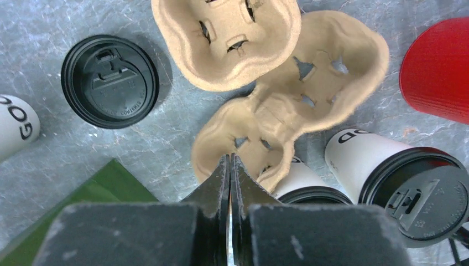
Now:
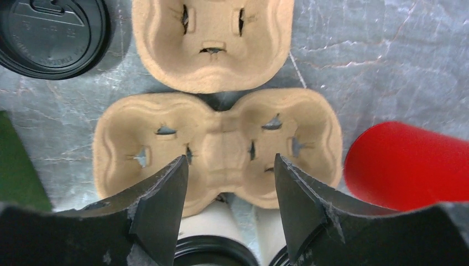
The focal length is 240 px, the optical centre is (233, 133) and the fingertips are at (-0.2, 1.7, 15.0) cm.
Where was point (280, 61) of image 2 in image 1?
[296, 29]
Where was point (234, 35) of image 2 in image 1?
[249, 24]
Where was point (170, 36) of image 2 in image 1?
[201, 52]
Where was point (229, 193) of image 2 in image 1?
[300, 141]
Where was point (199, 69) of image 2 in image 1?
[234, 67]
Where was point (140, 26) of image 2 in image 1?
[179, 58]
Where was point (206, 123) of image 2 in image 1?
[250, 109]
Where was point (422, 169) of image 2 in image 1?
out of view
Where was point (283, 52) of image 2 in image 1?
[296, 20]
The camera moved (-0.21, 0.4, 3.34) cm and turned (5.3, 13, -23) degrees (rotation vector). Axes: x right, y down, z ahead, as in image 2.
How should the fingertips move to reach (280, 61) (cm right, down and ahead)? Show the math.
In image 1: (296, 29)
Lens distortion: small
With the camera's turn undone = (296, 29) rotated by (-5.3, -13, 23) degrees = (269, 78)
Shift in y = 78 − 61 = 17 px
Pixels from centre = 78 − 133 = -55 px
Depth = (focal length × move down − pixels from centre × move ahead) / shift = (240 × 0.4 − (-55) × 3.34) / 17 = (96 − (-183.7)) / 17 = 279.7 / 17 = 16.5 cm
Right of the camera = (x − centre x) × depth / focal length = (280 − 233) × 16.5 / 240 = 3.2 cm
Down from the camera = (y − centre y) × depth / focal length = (61 − 133) × 16.5 / 240 = -5.0 cm
Offset = (right, down, depth) − fingertips = (3.2, -5.0, 16.5) − (-0.2, 1.7, 15.0) = (3.4, -6.7, 1.5) cm
If I closed now, would that point be between the fingertips? no
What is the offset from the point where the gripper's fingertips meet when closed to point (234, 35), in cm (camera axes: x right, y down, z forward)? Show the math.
In image 1: (249, 24)
Lens distortion: small
With the camera's turn undone = (249, 24) rotated by (-5.3, -13, 23) degrees = (232, 54)
Shift in y = 54 − 35 = 19 px
Pixels from centre = 54 − 133 = -79 px
Depth = (focal length × move down − pixels from centre × move ahead) / shift = (240 × 0.4 − (-79) × 3.34) / 19 = (96 − (-263.86)) / 19 = 359.86 / 19 = 18.9 cm
Right of the camera = (x − centre x) × depth / focal length = (234 − 233) × 18.9 / 240 = 0.1 cm
Down from the camera = (y − centre y) × depth / focal length = (35 − 133) × 18.9 / 240 = -7.7 cm
Offset = (right, down, depth) − fingertips = (0.1, -7.7, 18.9) − (-0.2, 1.7, 15.0) = (0.3, -9.4, 3.9) cm
If I closed now, would that point be between the fingertips? no
